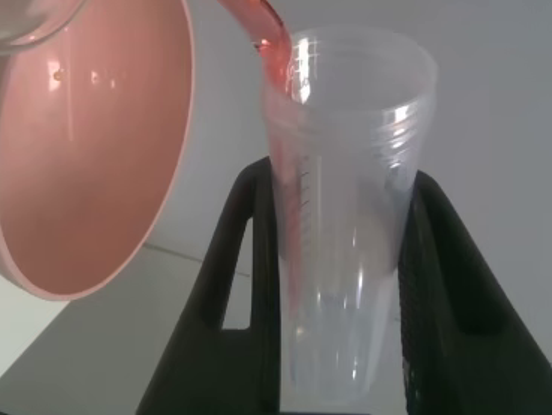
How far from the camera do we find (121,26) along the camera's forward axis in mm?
240

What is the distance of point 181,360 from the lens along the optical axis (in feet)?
0.246

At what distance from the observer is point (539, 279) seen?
340 millimetres

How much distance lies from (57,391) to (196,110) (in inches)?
18.11

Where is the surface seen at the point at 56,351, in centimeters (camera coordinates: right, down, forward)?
(-25.2, 16.5, 56.7)

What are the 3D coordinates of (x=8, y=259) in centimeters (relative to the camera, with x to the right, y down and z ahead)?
(-9.0, 1.8, 16.6)

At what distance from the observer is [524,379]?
68 millimetres

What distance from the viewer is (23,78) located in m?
0.224

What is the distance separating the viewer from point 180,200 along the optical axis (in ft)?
1.283

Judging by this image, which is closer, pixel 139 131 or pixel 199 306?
pixel 199 306

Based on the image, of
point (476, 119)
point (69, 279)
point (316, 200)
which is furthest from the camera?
point (476, 119)

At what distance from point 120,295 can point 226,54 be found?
275mm

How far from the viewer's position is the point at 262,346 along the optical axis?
0.077 metres

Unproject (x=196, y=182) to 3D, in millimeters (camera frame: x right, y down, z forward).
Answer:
(-61, -20, 377)

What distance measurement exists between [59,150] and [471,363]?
0.781ft

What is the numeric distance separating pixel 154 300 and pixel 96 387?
7.84 inches

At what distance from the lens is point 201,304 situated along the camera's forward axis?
0.275 feet

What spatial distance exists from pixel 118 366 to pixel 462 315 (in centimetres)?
53.5

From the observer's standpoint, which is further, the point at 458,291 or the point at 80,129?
the point at 80,129

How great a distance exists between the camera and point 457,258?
0.089 meters

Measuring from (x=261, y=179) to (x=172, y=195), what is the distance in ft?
0.936

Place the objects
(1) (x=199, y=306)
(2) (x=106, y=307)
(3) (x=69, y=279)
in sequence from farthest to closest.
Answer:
(2) (x=106, y=307)
(3) (x=69, y=279)
(1) (x=199, y=306)

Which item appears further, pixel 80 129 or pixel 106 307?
pixel 106 307
